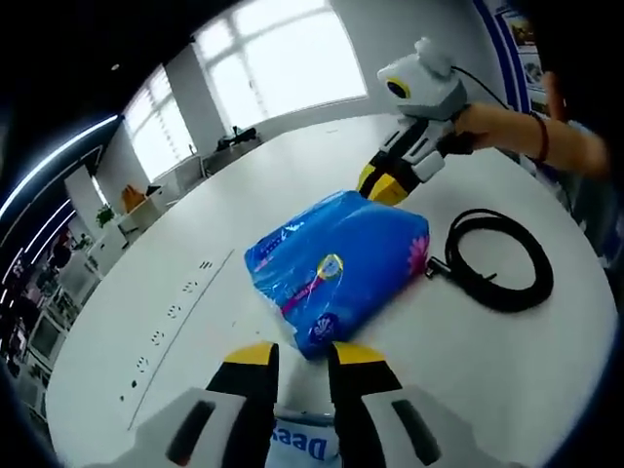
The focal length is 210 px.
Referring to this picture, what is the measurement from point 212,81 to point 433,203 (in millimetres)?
2995

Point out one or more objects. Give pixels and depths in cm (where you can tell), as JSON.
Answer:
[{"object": "white round worktop", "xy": [195, 263], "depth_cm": 29.5}, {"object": "coiled black cable", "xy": [497, 258]}, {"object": "blue plastic-wrapped pack", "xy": [336, 268], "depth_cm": 13.8}]

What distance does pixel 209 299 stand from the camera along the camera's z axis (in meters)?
0.221

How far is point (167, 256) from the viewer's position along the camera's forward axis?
35.8 centimetres

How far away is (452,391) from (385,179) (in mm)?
195

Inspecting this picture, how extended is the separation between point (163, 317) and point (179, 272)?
0.303ft

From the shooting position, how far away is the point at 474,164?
0.294m

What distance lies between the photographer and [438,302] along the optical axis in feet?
0.457

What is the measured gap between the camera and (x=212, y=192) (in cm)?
62.8

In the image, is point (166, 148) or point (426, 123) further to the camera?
point (166, 148)

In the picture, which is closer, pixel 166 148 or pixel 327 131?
pixel 327 131

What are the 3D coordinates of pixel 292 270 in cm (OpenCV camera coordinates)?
(-1.1, 1.7, 14.6)

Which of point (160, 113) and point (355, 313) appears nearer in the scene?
point (355, 313)

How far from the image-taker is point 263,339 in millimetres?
163

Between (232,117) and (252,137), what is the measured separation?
0.638 m

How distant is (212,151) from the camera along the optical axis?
2437 millimetres

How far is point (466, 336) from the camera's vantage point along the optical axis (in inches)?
4.24

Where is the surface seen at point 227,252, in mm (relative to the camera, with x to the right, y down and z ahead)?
(-120, 7, 292)
